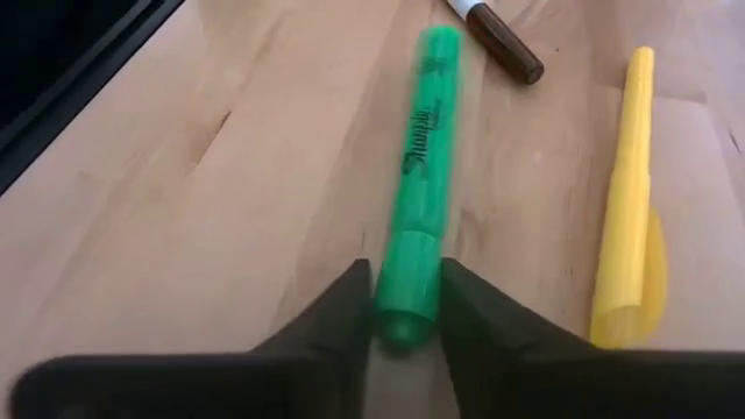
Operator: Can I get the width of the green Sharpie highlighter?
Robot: 0.014 m.
